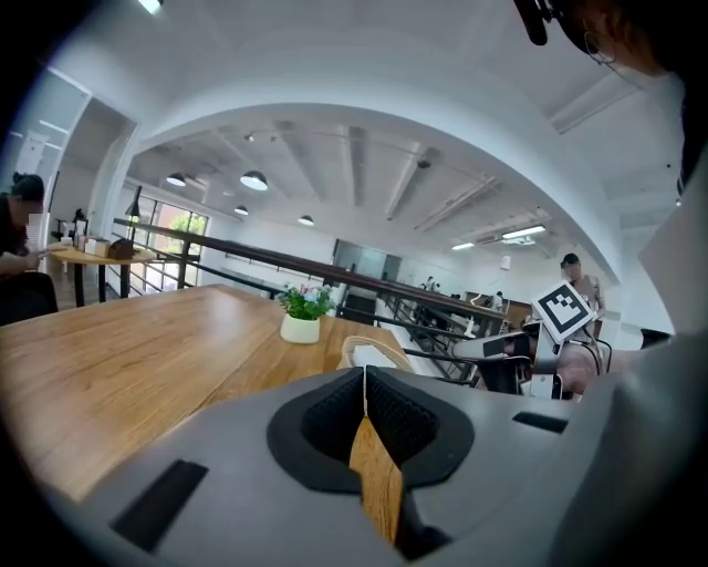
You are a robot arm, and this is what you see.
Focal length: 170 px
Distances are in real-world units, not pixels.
The distance from the point at (x=274, y=353) to the point at (x=272, y=339) is 81 millimeters.
Of the point at (x=210, y=292) and the point at (x=428, y=354), the lower depth value goes to the point at (x=210, y=292).
Of the point at (x=337, y=329) and the point at (x=412, y=227), the camera is farther from the point at (x=412, y=227).
From the viewpoint of this photo, the point at (x=330, y=131) is 2795 millimeters away.
The point at (x=274, y=353) is at a depth of 403 millimeters.
The z-distance from the camera to the point at (x=272, y=339) is 471 millimeters.
